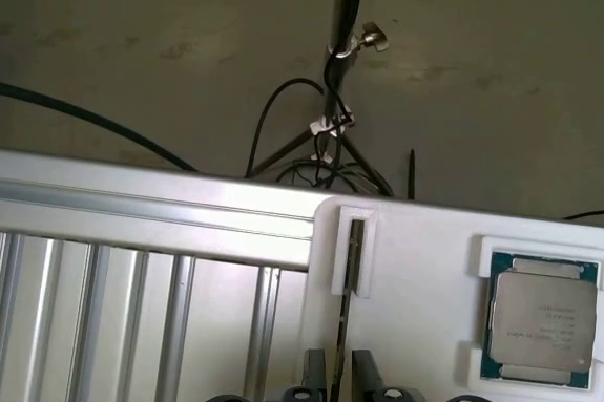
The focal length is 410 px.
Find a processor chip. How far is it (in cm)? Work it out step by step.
Pixel: (542, 321)
Endpoints: (534, 381), (547, 259)
Size in the image = √((547 − 534)² + (381 − 259)²) = 123 px
True size ≈ 5.1 cm
Distance from the camera = focal length × true size / size in the image = 410 × 5.1 / 123 = 17.0 cm
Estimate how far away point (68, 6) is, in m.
1.092
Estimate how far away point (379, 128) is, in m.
1.066
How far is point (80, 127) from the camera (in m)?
1.063
